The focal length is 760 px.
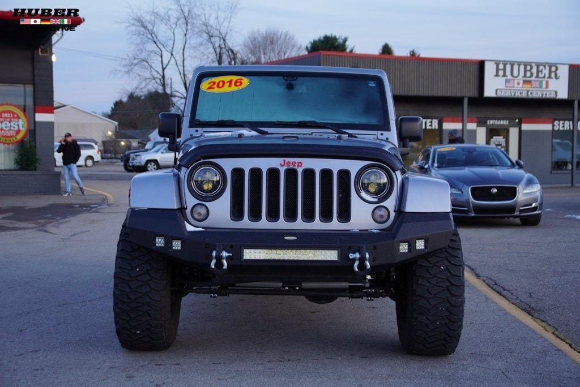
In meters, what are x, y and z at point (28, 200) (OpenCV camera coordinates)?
(-6.57, 0.18, 19.20)

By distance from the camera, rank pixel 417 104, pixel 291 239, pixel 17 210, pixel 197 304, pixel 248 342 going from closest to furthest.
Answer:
pixel 291 239
pixel 248 342
pixel 197 304
pixel 17 210
pixel 417 104

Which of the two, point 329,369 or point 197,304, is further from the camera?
point 197,304

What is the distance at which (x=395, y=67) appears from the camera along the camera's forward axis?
1123 inches

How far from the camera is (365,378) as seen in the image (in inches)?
189

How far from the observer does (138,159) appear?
125 ft

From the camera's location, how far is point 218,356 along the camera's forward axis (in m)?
5.30

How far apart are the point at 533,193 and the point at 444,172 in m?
1.66

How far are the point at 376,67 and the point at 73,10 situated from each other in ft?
41.3

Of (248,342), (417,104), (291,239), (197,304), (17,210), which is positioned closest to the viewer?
(291,239)

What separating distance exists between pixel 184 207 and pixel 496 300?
367 centimetres

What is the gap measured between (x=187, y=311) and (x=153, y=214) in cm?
215

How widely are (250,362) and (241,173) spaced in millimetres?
1287

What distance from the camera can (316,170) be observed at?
498 centimetres

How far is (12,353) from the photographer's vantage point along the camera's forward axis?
533 centimetres

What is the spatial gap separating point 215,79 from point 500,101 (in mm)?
26967

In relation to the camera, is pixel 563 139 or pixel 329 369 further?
pixel 563 139

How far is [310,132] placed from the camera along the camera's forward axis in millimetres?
6184

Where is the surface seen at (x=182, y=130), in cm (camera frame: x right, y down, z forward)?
(-92, -53, 652)

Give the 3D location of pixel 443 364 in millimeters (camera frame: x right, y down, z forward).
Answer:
(1037, 1156, 5172)

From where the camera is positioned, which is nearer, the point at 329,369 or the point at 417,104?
the point at 329,369

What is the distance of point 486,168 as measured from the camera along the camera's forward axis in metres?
14.0

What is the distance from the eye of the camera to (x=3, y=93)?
20391mm
